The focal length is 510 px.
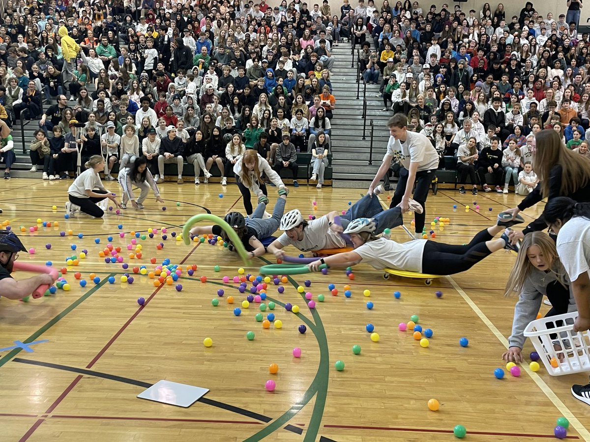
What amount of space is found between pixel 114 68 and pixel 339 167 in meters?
8.21

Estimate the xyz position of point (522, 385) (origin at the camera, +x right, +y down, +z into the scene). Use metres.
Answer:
(1.54, 1.11, 3.44)

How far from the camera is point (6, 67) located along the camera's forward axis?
15414 millimetres

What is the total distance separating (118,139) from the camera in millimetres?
13164

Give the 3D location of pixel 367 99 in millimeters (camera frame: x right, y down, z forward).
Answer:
(2354, -3934, 16484)

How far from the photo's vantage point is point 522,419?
3.03m

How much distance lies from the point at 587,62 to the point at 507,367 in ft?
51.9

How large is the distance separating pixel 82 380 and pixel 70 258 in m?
3.02

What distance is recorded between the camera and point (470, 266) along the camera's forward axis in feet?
16.9

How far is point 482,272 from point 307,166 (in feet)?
24.9

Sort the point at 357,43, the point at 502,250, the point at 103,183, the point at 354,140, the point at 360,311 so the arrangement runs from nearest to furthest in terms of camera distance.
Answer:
the point at 360,311 → the point at 502,250 → the point at 103,183 → the point at 354,140 → the point at 357,43

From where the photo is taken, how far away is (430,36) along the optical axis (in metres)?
18.2

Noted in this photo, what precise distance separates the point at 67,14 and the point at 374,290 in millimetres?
18252

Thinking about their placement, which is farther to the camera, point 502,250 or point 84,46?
point 84,46

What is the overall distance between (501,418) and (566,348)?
3.27ft

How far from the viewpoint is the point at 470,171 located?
12562 millimetres

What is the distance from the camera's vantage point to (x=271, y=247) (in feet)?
19.6

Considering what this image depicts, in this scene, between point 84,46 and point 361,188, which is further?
point 84,46

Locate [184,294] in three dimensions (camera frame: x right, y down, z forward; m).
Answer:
(-1.11, 0.74, 5.09)

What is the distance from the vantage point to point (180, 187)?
476 inches

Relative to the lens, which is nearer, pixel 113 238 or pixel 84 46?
pixel 113 238

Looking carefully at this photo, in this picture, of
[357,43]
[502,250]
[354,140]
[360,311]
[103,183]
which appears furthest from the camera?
[357,43]

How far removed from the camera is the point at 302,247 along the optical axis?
602 centimetres
